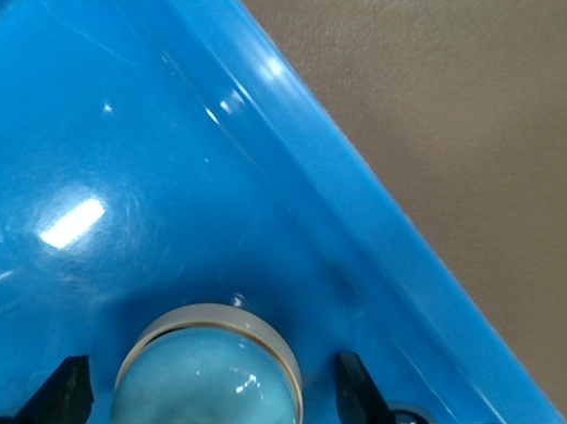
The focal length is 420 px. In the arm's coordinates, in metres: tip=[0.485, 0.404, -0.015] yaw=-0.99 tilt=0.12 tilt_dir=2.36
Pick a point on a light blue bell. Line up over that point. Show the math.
Light blue bell: pixel (206, 382)
Spot straight below the gripper: (213, 362)
Error right in the picture ≈ 0.005 m
Error up in the picture ≈ 0.016 m (measured in the arm's xy plane; from this camera angle, the point appears below the landing spot)
Picture right, in the arm's axes = (cos(yaw), sin(yaw)) = (cos(-0.99), sin(-0.99)) = (0.549, -0.836)
Picture up, in the arm's axes = (-sin(yaw), cos(yaw)) = (0.836, 0.549)
Move = error right × picture right + error up × picture up = 0.005 × (0.549, -0.836) + 0.016 × (0.836, 0.549) = (0.016, 0.005) m
Goal = tip + move = (0.485, 0.404) + (0.016, 0.005) = (0.501, 0.409) m
Length of the move = √(0.016² + 0.005²) = 0.017 m
Lined up before the move (within 0.02 m)? 0.017 < 0.02, so yes
